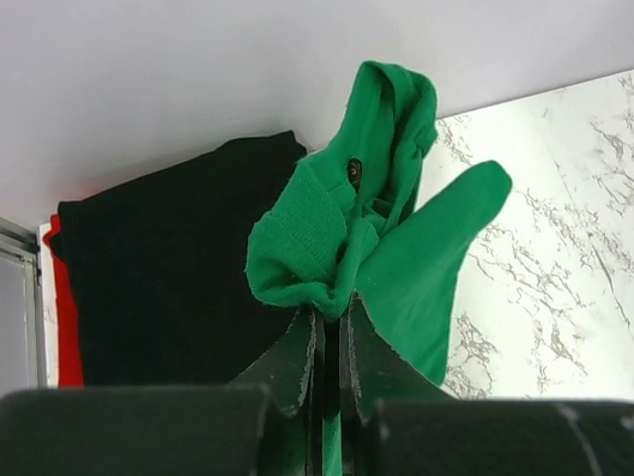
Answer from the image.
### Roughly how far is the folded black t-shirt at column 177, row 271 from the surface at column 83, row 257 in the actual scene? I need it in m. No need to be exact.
Somewhere around 0.09 meters.

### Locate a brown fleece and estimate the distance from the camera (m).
I don't see the brown fleece anywhere in the frame.

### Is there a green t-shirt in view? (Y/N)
Y

